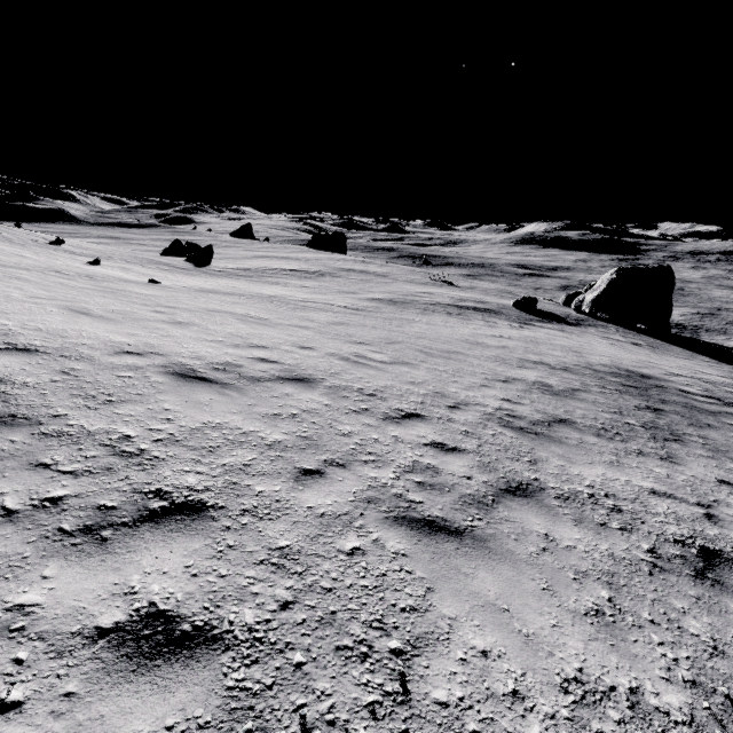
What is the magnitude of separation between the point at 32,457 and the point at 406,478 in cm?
366

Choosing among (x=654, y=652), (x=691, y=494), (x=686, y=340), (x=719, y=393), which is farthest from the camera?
(x=686, y=340)

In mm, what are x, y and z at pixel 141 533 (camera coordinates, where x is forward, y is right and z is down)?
(2725, -1673, 1239)

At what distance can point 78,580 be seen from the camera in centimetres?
228

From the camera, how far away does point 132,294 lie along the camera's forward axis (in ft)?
37.5

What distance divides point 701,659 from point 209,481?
4.46m

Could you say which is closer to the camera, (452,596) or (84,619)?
(84,619)

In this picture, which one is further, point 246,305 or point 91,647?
point 246,305

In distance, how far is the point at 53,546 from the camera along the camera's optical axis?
96.3 inches

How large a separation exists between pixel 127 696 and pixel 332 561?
145 centimetres

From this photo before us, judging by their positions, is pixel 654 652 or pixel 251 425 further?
pixel 251 425

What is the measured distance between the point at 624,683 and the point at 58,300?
11.2 meters

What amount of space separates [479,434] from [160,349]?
5920mm

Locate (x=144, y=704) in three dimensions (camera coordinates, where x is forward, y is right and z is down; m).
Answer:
(1.80, -1.09, 1.66)

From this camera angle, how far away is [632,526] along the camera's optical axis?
183 inches

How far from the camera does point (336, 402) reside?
6.23m

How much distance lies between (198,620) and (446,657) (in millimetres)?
1607

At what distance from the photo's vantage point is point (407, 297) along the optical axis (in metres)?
30.7

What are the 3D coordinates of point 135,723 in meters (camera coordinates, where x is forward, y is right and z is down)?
(1.73, -1.09, 1.68)

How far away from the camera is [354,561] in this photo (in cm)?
299

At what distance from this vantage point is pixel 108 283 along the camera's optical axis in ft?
43.5

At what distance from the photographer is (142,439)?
385cm

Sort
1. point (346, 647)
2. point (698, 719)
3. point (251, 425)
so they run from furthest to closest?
point (251, 425), point (698, 719), point (346, 647)
